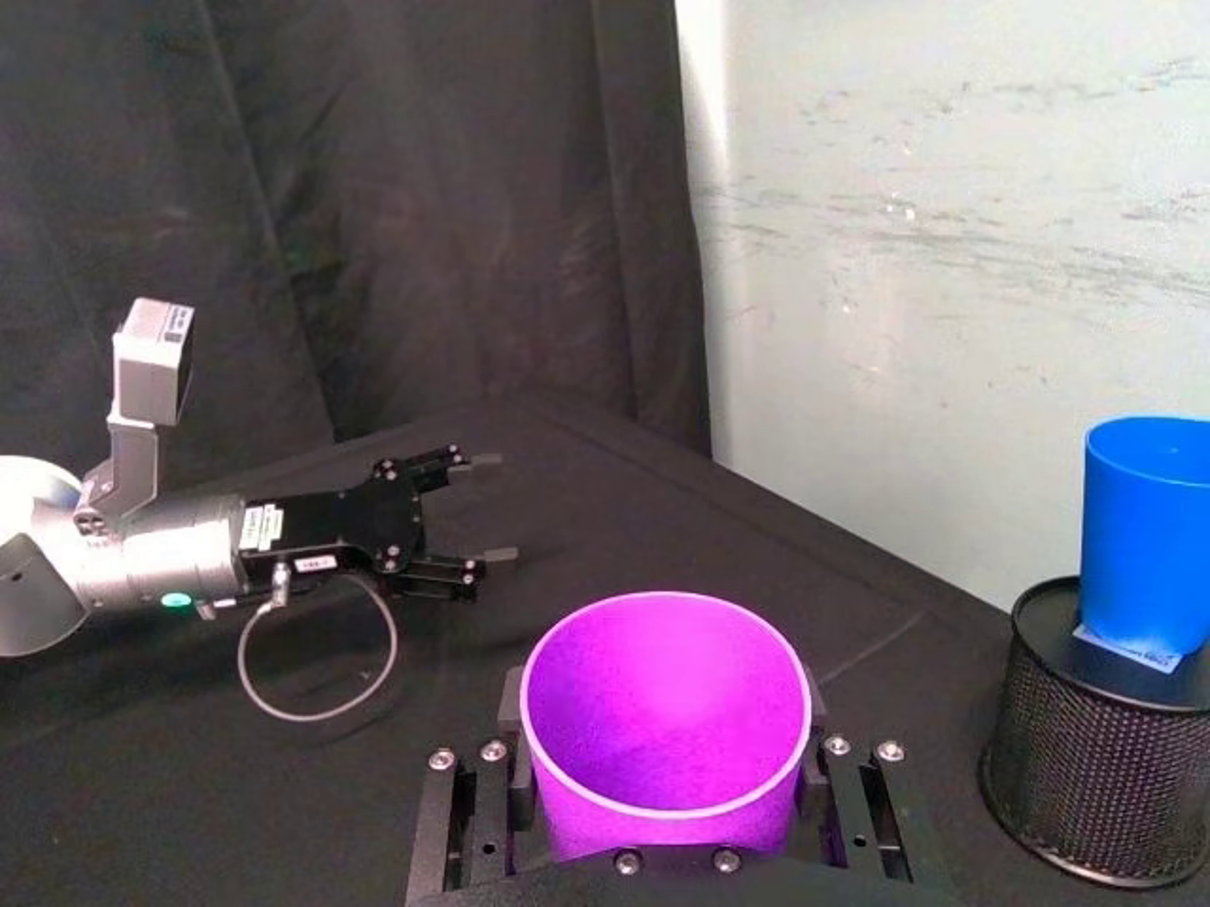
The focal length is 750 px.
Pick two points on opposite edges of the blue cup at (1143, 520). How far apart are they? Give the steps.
Actual span ~ 9.9 cm
Endpoints: (1143, 416), (1143, 662)
Span in pixels = 662 - 416 = 246 px
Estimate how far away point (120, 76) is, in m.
0.657
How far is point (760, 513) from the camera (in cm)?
60.9
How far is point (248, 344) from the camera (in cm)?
76.8
